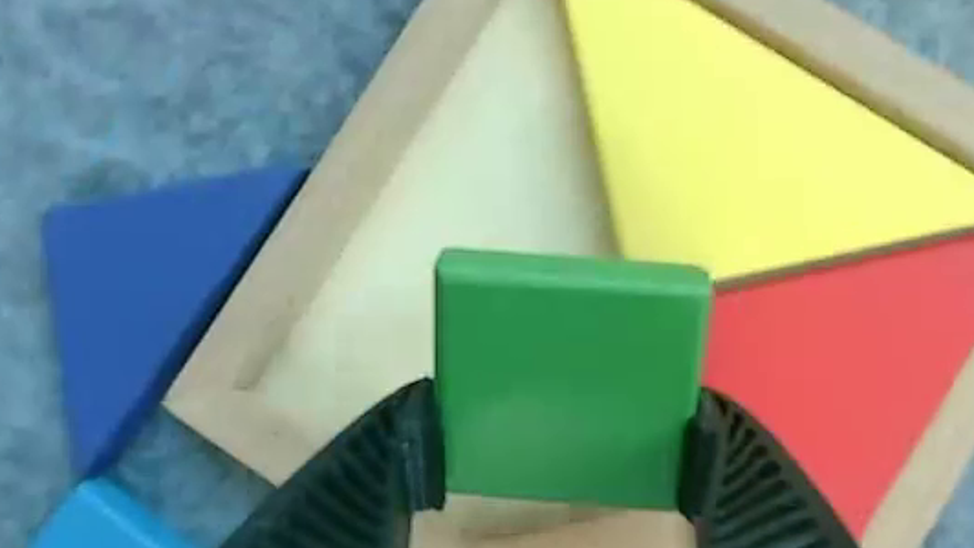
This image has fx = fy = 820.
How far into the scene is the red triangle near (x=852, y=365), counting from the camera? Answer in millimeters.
The red triangle near (x=852, y=365) lies at roughly 139 mm from the camera.
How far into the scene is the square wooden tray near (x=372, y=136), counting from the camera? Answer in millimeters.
The square wooden tray near (x=372, y=136) lies at roughly 146 mm from the camera.
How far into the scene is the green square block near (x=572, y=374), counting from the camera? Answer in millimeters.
The green square block near (x=572, y=374) lies at roughly 109 mm from the camera.
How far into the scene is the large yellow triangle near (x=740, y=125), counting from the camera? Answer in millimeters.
The large yellow triangle near (x=740, y=125) lies at roughly 144 mm from the camera.
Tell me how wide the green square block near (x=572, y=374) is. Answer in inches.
Measured across, the green square block near (x=572, y=374) comes to 1.4 in.
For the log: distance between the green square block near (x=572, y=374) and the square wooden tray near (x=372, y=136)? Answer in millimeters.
A string stretched from the green square block near (x=572, y=374) to the square wooden tray near (x=372, y=136) would measure 63 mm.
